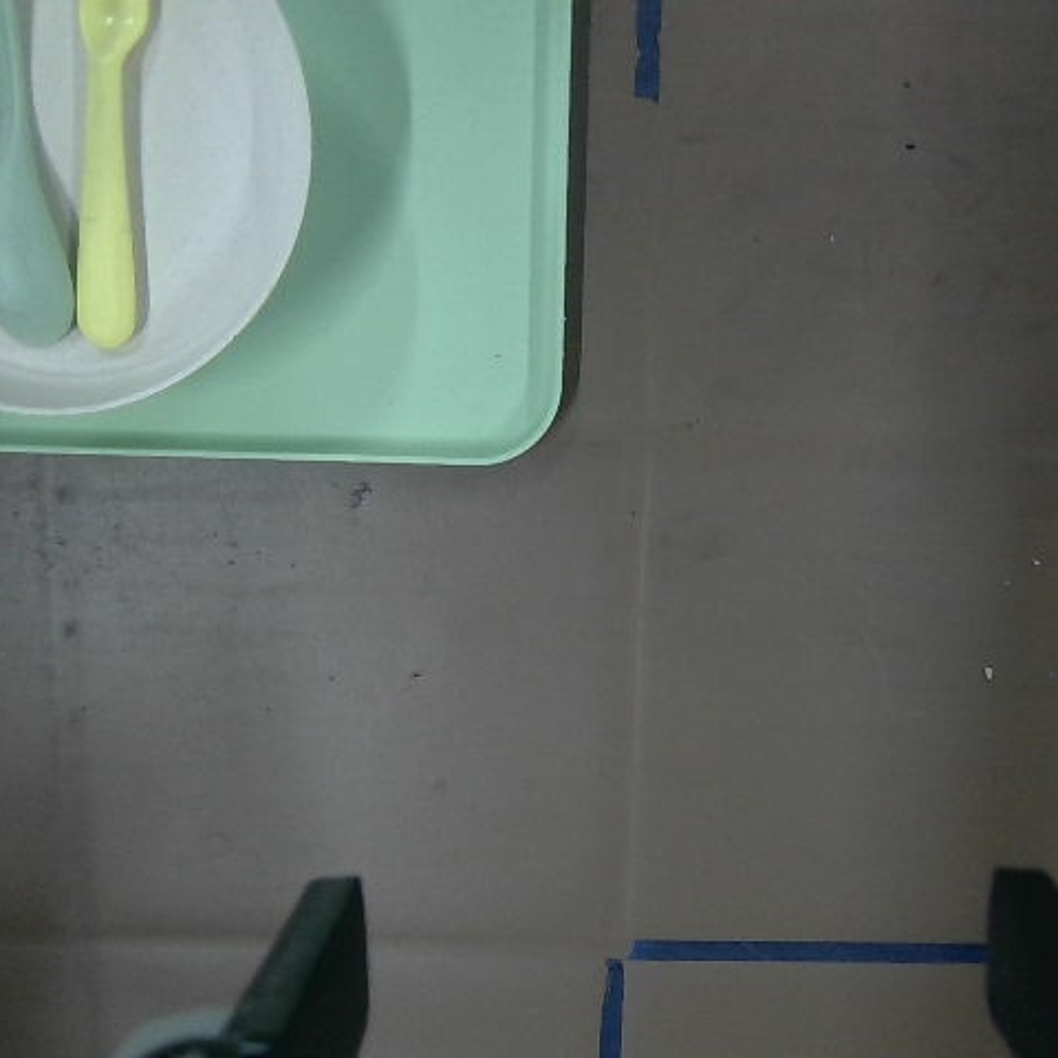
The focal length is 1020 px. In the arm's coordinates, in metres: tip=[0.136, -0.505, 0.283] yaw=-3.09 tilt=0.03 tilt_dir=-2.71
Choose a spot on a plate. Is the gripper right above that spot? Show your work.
Plate: at (221, 98)
Spot straight below the gripper: (609, 604)
Gap right in the picture ~ -0.149 m
Gap up in the picture ~ 0.210 m
Picture right, in the arm's axes = (cos(yaw), sin(yaw)) = (cos(-3.09), sin(-3.09)) = (-0.999, -0.052)
Picture up, in the arm's axes = (-sin(yaw), cos(yaw)) = (0.052, -0.999)
Move = gap right * picture right + gap up * picture up = -0.149 * (-0.999, -0.052) + 0.210 * (0.052, -0.999) = (0.160, -0.202) m
Target = tip + move = (0.136, -0.505) + (0.160, -0.202) = (0.296, -0.707) m
Distance to move = sqrt(0.160**2 + (-0.202)**2) = 0.258 m
Lined up (within 0.02 m)? 0.258 >= 0.02, so no
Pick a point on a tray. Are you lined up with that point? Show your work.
Tray: at (406, 342)
Spot straight below the gripper: (609, 604)
Gap right in the picture ~ -0.081 m
Gap up in the picture ~ 0.113 m
Picture right, in the arm's axes = (cos(yaw), sin(yaw)) = (cos(-3.09), sin(-3.09)) = (-0.999, -0.052)
Picture up, in the arm's axes = (-sin(yaw), cos(yaw)) = (0.052, -0.999)
Move = gap right * picture right + gap up * picture up = -0.081 * (-0.999, -0.052) + 0.113 * (0.052, -0.999) = (0.087, -0.109) m
Target = tip + move = (0.136, -0.505) + (0.087, -0.109) = (0.223, -0.614) m
Distance to move = sqrt(0.087**2 + (-0.109)**2) = 0.139 m
Lined up (within 0.02 m)? 0.139 >= 0.02, so no
